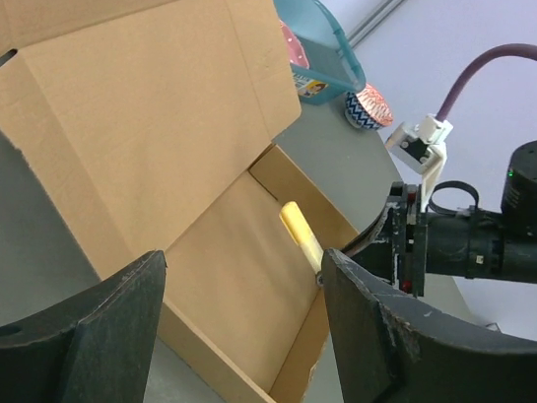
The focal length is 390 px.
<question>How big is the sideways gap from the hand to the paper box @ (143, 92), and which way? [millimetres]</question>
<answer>Left 83 millimetres.</answer>
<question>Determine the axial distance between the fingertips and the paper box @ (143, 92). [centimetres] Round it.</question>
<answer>Roughly 20 centimetres.</answer>
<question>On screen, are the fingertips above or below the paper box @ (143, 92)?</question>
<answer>Below.</answer>
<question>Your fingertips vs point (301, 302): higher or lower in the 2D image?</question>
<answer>Higher.</answer>
